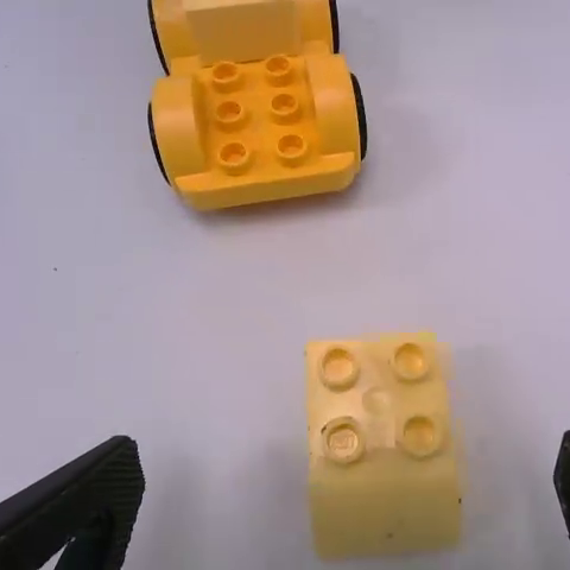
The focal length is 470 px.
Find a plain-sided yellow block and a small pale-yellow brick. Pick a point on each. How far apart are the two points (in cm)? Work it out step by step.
Plain-sided yellow block: pixel (244, 26), depth ≈ 13.6 cm
Small pale-yellow brick: pixel (384, 445), depth ≈ 9.6 cm
Offset across the image ≈ 11.6 cm
Depth offset = 13.6 - 9.6 = 4.0 cm
Distance = sqrt(offset across the image^2 + depth offset^2) = sqrt(11.6^2 + 4.0^2) = 12.3 cm
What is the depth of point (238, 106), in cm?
13.4
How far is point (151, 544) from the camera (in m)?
0.110
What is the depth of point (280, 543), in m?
0.111
